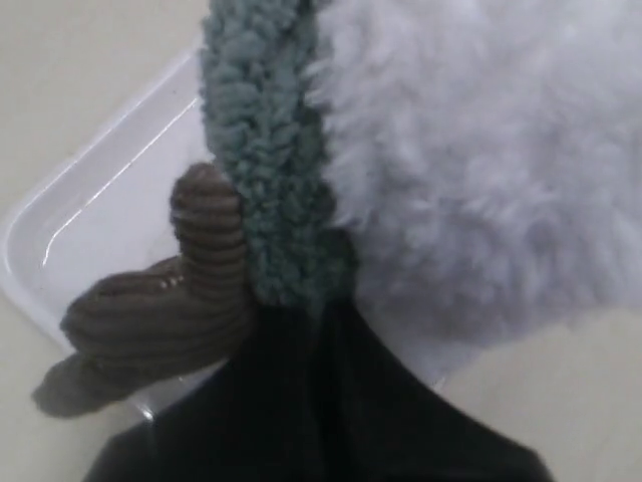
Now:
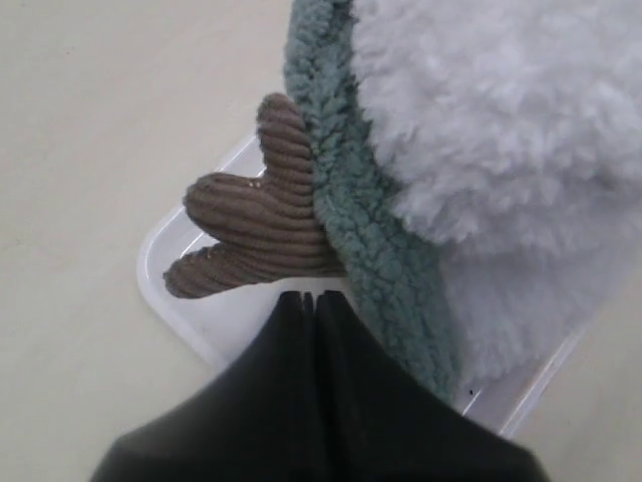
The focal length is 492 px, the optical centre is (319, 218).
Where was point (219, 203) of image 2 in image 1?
moved
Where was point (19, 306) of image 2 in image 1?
out of view
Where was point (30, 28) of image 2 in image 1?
out of view
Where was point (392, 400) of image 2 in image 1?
on the gripper
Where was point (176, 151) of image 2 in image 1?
[44, 108]
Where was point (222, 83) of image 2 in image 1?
[103, 27]
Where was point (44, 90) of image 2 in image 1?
out of view
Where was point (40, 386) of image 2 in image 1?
out of view
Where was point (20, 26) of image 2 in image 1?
out of view
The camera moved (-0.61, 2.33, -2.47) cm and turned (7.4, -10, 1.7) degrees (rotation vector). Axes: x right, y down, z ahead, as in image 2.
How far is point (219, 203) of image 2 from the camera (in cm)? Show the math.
In image 1: it moved, so can't triangulate
Depth ≈ 12.3 cm
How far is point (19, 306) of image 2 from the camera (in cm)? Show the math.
In image 1: out of view, so can't triangulate
Depth ≈ 27.9 cm
